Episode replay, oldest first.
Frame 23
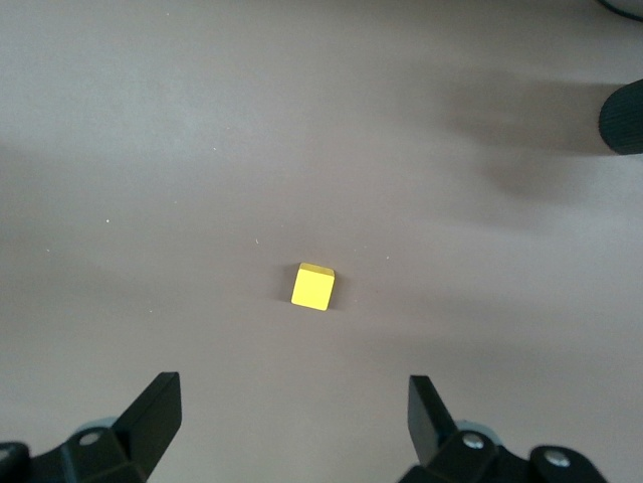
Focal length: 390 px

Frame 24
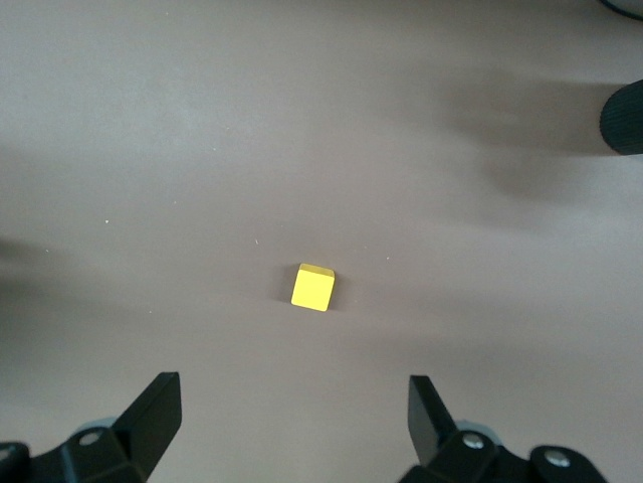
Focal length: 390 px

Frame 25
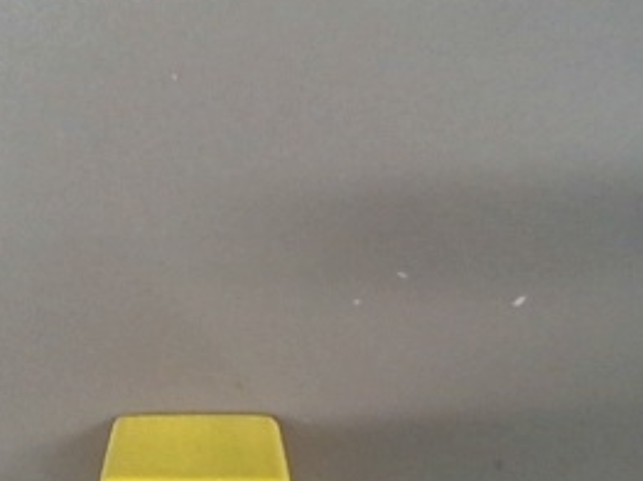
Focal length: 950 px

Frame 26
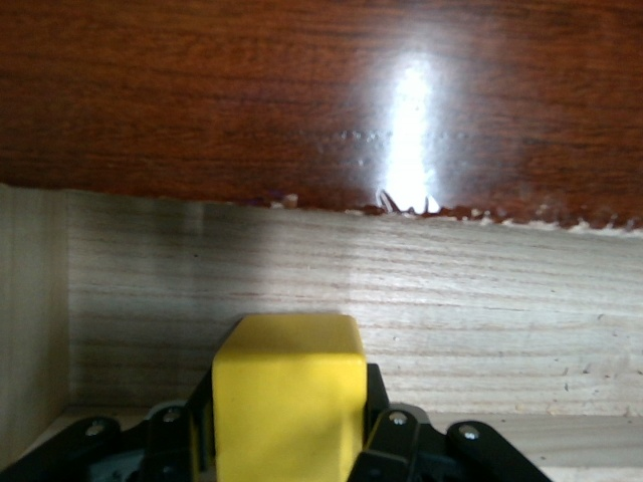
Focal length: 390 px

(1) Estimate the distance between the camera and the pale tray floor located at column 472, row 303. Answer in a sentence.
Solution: The pale tray floor located at column 472, row 303 sits 7.3 inches from the camera.
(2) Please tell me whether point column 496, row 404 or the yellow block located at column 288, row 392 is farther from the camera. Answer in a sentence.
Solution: Comparing how far point column 496, row 404 and the yellow block located at column 288, row 392 are from the camera, the farther is point column 496, row 404.
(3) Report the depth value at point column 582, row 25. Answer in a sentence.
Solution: Point column 582, row 25 has a depth from the camera of 3.5 inches.
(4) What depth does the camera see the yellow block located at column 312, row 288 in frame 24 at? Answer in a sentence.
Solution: The camera sees the yellow block located at column 312, row 288 in frame 24 at a depth of 20.9 inches.
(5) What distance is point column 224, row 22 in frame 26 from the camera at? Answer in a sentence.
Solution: The camera is separated from point column 224, row 22 in frame 26 by 3.2 inches.
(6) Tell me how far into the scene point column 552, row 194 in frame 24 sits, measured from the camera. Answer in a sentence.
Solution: Point column 552, row 194 in frame 24 appears at a camera distance of 21.6 inches.
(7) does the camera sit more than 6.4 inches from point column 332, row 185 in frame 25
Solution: Yes.
